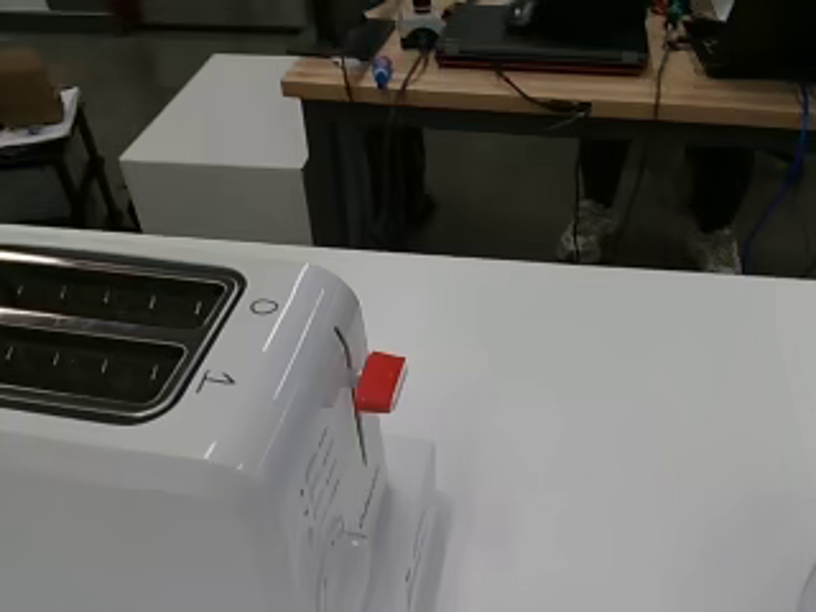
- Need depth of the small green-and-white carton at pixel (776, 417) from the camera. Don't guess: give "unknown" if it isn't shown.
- unknown
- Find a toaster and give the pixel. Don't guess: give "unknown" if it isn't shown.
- (167, 422)
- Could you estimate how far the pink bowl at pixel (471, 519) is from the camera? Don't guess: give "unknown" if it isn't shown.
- unknown
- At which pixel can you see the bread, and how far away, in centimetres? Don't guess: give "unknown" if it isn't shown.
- unknown
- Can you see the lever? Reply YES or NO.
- YES
